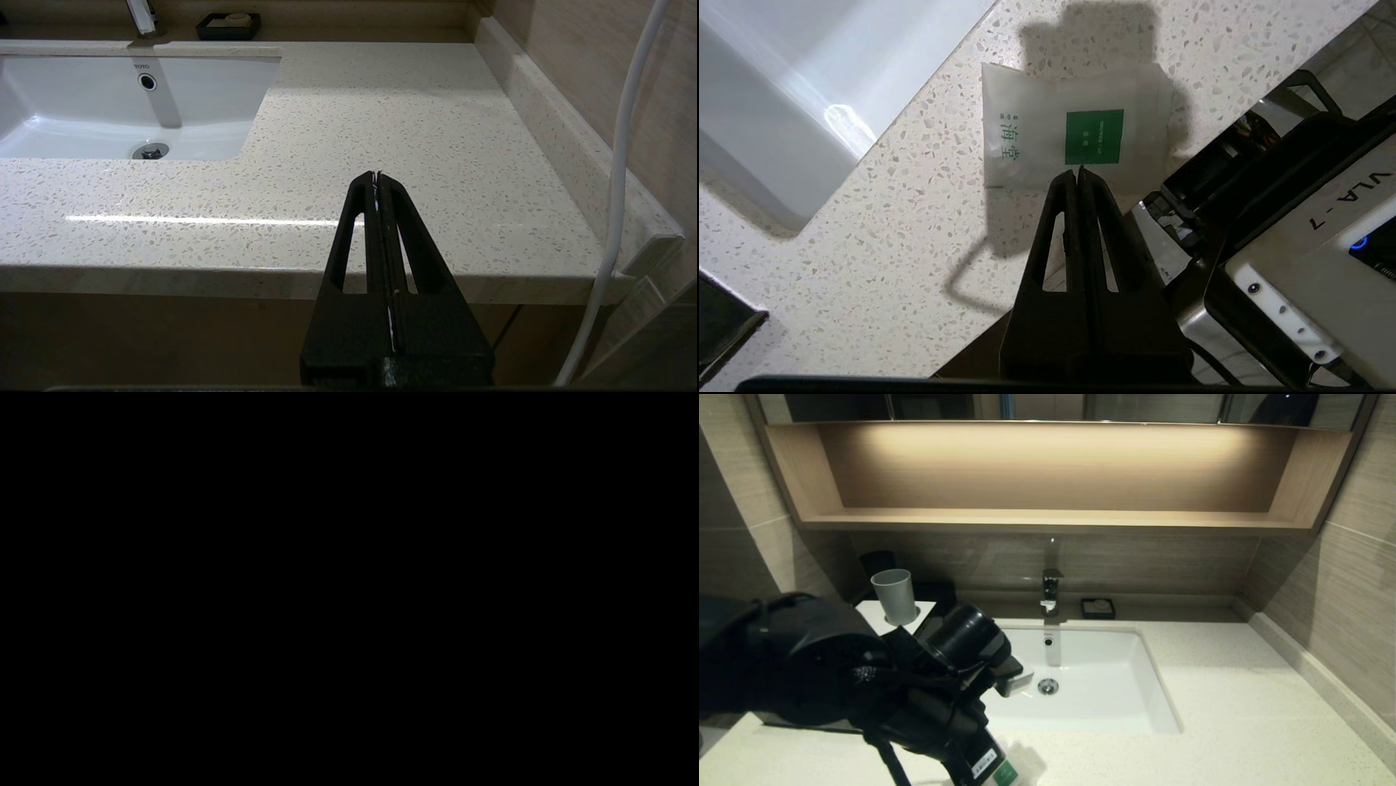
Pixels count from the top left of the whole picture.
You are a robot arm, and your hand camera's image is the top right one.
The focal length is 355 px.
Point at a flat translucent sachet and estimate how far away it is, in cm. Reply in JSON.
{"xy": [1074, 125], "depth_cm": 17.2}
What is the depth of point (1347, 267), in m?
0.239
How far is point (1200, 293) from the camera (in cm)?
30.6
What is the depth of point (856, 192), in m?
0.210
